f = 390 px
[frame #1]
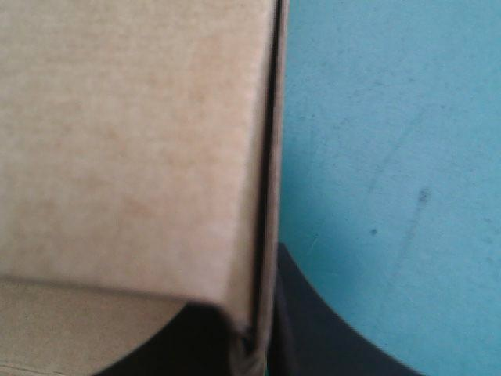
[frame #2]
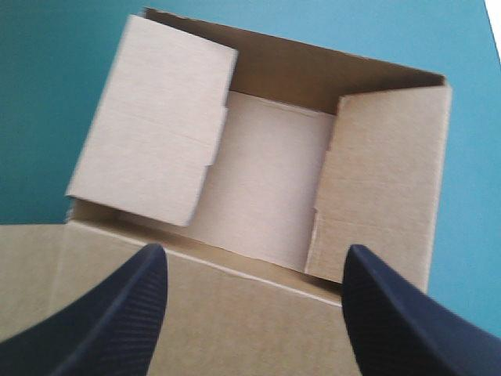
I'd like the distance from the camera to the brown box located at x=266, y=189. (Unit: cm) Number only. 41.5
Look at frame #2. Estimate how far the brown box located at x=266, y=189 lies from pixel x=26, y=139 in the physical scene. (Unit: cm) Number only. 27.7
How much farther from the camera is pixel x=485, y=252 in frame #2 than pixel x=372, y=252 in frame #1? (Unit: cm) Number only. 14.6
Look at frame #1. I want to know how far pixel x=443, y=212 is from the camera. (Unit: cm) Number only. 24.3
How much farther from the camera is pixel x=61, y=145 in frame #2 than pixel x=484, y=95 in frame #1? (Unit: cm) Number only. 19.3
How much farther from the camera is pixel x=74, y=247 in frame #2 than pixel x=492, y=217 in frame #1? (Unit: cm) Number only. 5.0
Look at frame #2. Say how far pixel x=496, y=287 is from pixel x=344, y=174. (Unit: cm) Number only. 19.3
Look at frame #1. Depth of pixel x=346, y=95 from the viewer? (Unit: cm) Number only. 26.2
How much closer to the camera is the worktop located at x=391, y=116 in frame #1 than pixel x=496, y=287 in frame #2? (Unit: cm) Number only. 12.9
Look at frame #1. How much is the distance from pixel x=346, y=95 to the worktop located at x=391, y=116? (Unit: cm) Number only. 3.3
